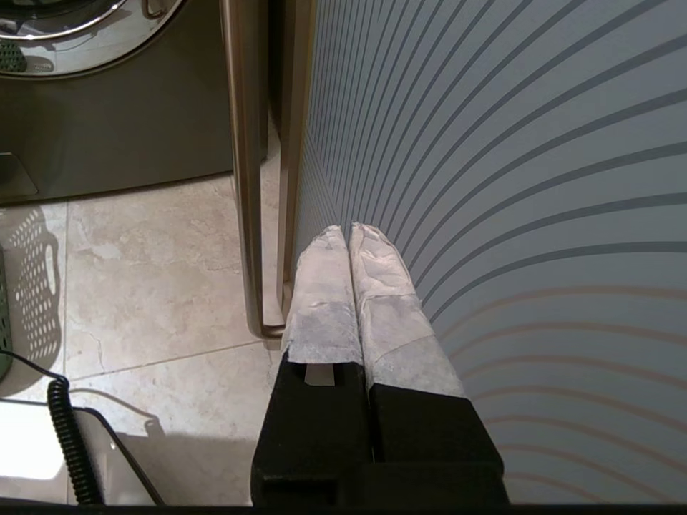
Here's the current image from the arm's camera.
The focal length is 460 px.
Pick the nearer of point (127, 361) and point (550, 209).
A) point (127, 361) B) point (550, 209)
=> B)
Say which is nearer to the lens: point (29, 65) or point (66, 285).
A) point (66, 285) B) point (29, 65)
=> B)
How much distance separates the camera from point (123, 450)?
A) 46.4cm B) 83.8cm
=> A)
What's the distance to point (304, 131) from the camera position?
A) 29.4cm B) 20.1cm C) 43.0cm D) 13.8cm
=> C)
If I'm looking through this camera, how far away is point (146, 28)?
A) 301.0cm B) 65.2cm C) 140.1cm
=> B)
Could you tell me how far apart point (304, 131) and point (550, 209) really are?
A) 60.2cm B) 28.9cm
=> B)
